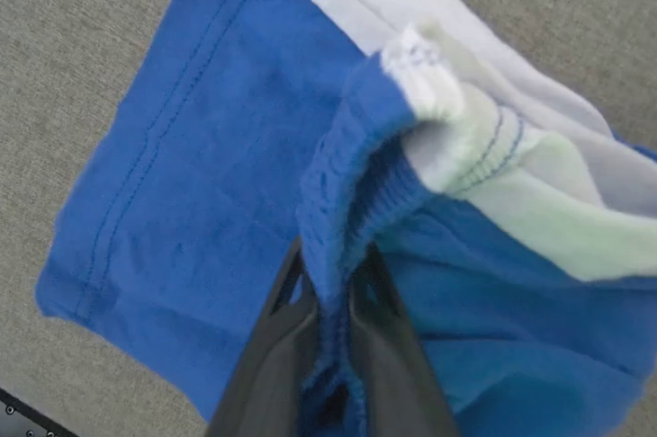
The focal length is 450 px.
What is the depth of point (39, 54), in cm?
15.9
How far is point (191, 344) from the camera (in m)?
0.159
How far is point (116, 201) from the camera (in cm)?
15.3
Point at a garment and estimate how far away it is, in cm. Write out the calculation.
Position in the image: (301, 84)
Edges: (124, 98), (649, 374)
Apparent span = sqrt((649 - 124)**2 + (374 - 98)**2) = 593 px
Actual span ~ 18.6 cm
Distance from the camera = focal length * actual span / apparent span = 450 * 18.6 / 593 = 14.1 cm
